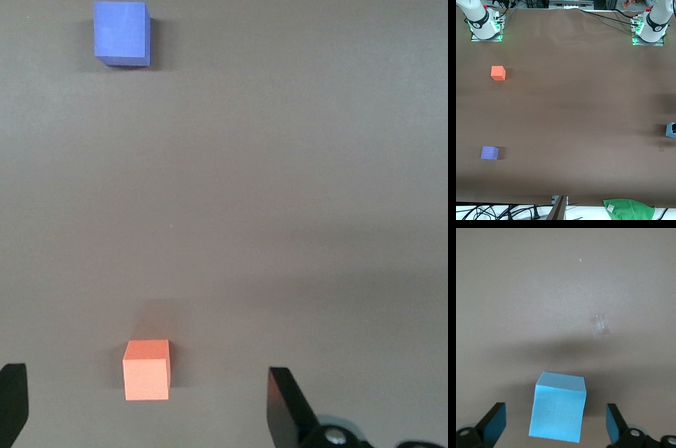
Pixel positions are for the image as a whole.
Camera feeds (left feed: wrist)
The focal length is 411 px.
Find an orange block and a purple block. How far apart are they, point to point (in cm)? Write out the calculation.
Orange block: at (146, 371), depth ≈ 56.2 cm
Purple block: at (122, 31), depth ≈ 46.4 cm
Gap across the image ≈ 42.3 cm
Depth gap = 56.2 − 46.4 = 9.8 cm
Distance = √(gap across the image² + depth gap²) = √(42.3² + 9.8²) = 43.4 cm
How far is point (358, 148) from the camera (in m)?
0.547
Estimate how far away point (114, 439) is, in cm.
65.1
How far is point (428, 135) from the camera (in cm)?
54.1
